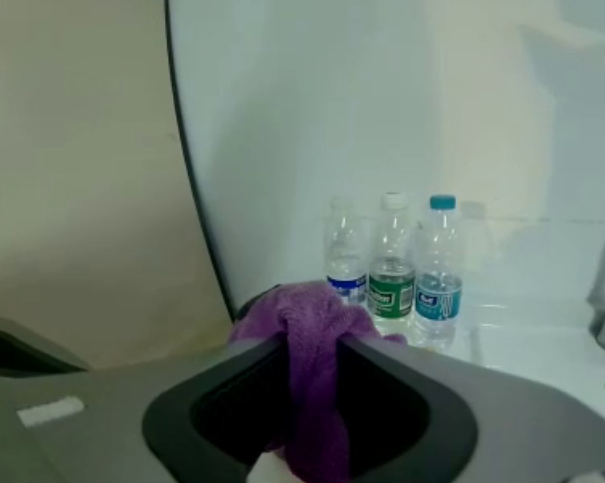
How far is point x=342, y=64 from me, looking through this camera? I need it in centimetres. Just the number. 34.1
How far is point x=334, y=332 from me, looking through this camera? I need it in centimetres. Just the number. 10.0
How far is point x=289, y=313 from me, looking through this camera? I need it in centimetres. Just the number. 10.1
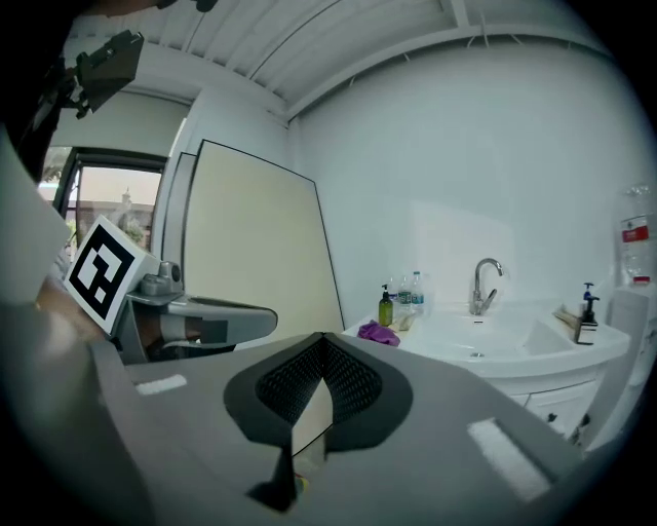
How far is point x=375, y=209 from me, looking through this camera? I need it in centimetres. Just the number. 95.7
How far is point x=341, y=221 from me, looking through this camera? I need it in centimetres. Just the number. 112.0
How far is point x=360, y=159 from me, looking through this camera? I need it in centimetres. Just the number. 100.6
